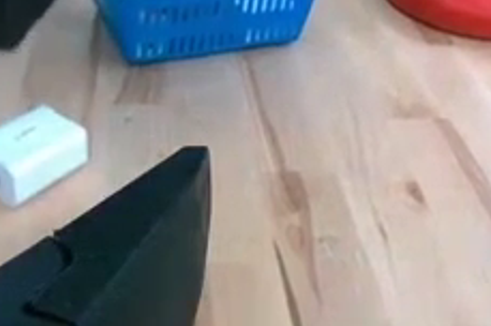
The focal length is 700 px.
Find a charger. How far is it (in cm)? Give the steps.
Position in the image: (26, 153)
Edges: (13, 121), (44, 189)
Apparent size = sqrt((44 - 13)^2 + (189 - 121)^2) = 75 px
Real size: about 3.8 cm
Depth = focal length * real size / apparent size = 700 * 3.8 / 75 = 35.5 cm
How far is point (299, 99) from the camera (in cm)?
44.7
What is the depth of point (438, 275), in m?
0.332
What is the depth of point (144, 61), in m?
0.450
